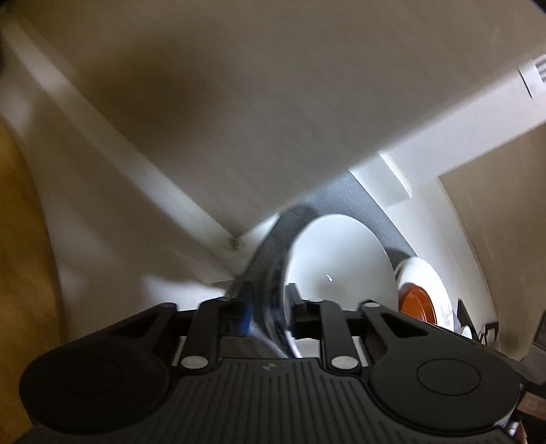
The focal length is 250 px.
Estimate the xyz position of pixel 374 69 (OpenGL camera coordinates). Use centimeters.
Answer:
(3.1, 4.8, -6.1)

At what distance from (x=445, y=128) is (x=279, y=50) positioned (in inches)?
10.55

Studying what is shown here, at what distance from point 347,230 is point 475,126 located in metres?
0.223

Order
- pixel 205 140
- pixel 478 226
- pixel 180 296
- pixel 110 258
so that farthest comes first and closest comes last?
pixel 478 226
pixel 180 296
pixel 110 258
pixel 205 140

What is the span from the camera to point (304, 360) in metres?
0.062

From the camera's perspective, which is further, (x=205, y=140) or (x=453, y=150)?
(x=453, y=150)

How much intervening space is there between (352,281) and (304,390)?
149mm

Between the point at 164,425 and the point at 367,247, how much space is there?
17.7 cm

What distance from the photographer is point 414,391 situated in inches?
1.74

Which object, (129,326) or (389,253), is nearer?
(129,326)

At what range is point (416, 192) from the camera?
0.441m

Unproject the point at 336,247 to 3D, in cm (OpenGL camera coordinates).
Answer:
(4.8, -1.3, -18.3)

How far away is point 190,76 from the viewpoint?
90 millimetres

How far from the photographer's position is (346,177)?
0.288 meters

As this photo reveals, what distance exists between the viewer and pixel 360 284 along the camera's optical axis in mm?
188

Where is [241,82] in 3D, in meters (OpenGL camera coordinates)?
(-0.011, 0.055, -0.084)

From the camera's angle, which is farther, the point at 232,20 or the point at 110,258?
the point at 110,258

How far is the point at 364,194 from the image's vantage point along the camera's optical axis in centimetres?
30.3

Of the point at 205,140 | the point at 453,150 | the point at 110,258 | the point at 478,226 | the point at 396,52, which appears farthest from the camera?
the point at 478,226

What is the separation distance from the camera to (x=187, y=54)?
0.082 meters

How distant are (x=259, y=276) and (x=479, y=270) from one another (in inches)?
24.68

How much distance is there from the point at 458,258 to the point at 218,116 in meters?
0.621

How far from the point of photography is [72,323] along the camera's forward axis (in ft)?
0.357
